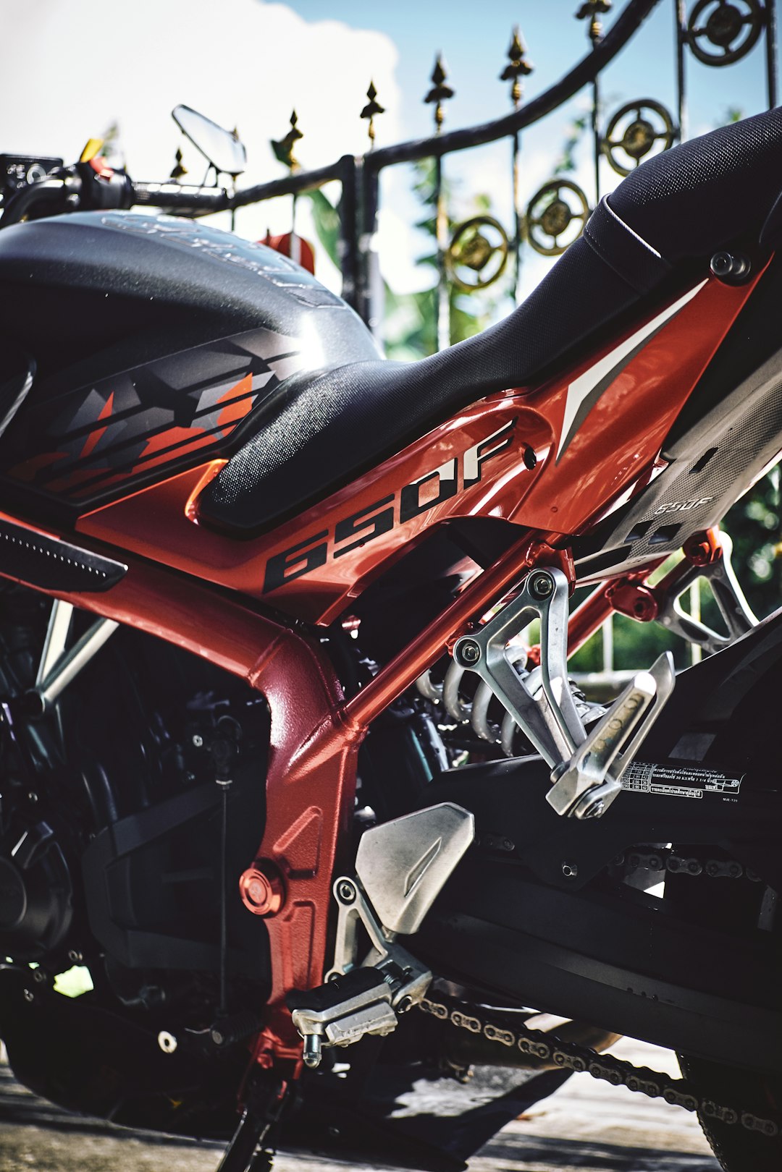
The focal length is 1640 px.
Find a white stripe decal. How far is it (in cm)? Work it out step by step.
Location: (611, 362)
Edge pixels: (557, 456), (702, 280)
Apparent span = √((702 − 557)² + (456 − 280)²) = 228 px
Real span ≈ 15.7 cm
Depth = focal length × real span ÷ apparent span = 1640 × 15.7 ÷ 228 = 112.9 cm
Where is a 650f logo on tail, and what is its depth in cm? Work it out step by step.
Location: (388, 511)
Edge pixels: (264, 582), (513, 438)
Apparent span = √((513 − 264)² + (582 − 438)²) = 288 px
Real span ≈ 21.4 cm
Depth = focal length × real span ÷ apparent span = 1640 × 21.4 ÷ 288 = 121.9 cm
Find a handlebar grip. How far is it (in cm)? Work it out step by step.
Location: (181, 197)
Edge pixels: (132, 192), (229, 202)
Apparent span = √((229 − 132)² + (202 − 192)²) = 98 px
Real span ≈ 10.2 cm
Depth = focal length × real span ÷ apparent span = 1640 × 10.2 ÷ 98 = 170.7 cm
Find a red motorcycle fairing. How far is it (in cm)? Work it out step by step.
Location: (461, 474)
Edge pixels: (100, 540), (761, 272)
Apparent span = √((761 − 100)² + (540 − 272)²) = 713 px
Real span ≈ 51.2 cm
Depth = focal length × real span ÷ apparent span = 1640 × 51.2 ÷ 713 = 117.8 cm
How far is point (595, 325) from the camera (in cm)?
111.6
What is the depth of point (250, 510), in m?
1.283
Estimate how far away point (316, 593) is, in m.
1.271
